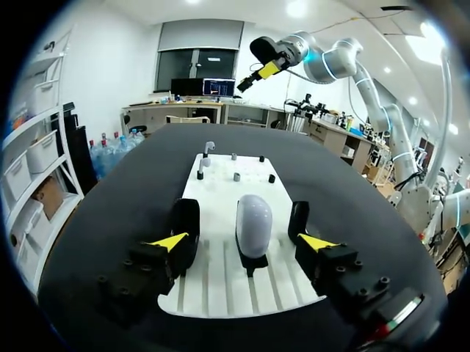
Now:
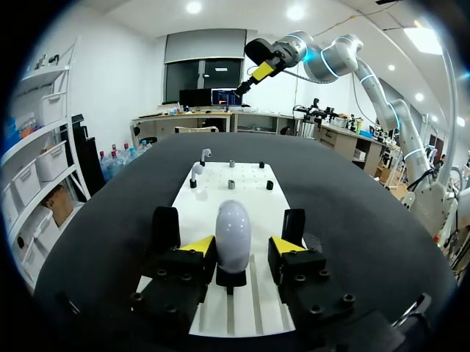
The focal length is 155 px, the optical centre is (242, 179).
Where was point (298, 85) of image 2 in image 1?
[291, 80]
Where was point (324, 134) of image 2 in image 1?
[314, 129]
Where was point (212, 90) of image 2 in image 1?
[204, 80]
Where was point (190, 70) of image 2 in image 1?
[183, 59]
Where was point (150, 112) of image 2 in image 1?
[141, 100]
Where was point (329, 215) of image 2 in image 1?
[324, 208]
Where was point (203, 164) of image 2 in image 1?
[206, 156]
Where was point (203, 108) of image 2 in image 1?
[194, 98]
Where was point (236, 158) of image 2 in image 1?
[237, 152]
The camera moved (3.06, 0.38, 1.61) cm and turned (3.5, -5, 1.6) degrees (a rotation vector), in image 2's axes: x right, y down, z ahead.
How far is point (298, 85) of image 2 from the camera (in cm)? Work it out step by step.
In image 1: (291, 80)
Lens distortion: too large to triangulate
Depth by eye ≈ 242.3 cm
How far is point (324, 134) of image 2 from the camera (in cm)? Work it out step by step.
In image 1: (314, 129)
Lens distortion: too large to triangulate
Depth by eye ≈ 181.9 cm
